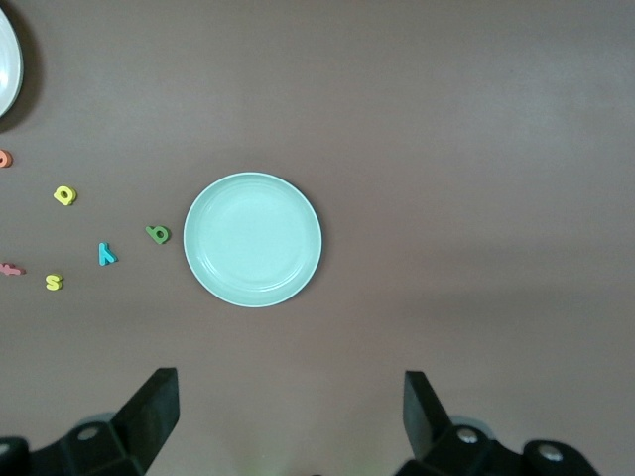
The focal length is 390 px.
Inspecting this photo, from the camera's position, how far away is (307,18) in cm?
51.5

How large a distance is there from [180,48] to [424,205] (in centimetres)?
40.8

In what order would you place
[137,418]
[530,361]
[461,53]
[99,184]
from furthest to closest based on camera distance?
1. [530,361]
2. [99,184]
3. [461,53]
4. [137,418]

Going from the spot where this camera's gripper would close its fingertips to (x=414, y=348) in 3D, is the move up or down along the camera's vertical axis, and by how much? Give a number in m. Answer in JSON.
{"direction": "down", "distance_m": 0.114}

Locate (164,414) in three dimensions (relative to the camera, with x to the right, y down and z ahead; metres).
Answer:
(-0.056, 0.062, 0.136)

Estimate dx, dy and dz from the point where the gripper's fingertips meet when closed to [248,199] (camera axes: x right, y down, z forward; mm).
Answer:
(-93, -118, 396)

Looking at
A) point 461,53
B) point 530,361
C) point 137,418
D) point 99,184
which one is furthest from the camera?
point 530,361

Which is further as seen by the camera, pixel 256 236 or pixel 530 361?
pixel 530 361

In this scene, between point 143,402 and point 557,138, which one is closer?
point 143,402

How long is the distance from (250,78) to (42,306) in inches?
18.99

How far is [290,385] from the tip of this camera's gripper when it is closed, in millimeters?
497

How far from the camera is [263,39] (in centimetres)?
52.0

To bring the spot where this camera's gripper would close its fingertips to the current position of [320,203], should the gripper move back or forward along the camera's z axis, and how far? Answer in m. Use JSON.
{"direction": "forward", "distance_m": 0.402}

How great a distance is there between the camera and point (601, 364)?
611 mm

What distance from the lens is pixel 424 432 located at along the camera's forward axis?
11.9cm

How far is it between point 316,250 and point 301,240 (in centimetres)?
2.8

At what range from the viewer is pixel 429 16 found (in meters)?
0.513

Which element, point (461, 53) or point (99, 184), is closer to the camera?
point (461, 53)

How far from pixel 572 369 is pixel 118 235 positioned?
0.746 m

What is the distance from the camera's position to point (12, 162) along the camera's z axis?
55.7 centimetres

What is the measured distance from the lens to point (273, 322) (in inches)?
23.80

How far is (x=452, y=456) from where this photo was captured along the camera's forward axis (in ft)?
0.316

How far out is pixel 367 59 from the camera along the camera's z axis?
52.5 centimetres

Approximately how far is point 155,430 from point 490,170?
0.547 metres

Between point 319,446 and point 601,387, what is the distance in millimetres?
473

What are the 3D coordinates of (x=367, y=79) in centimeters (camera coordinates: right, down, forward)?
(6.6, -22.1, 53.0)

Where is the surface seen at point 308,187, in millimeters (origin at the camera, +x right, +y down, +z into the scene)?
(-17, -75, 561)
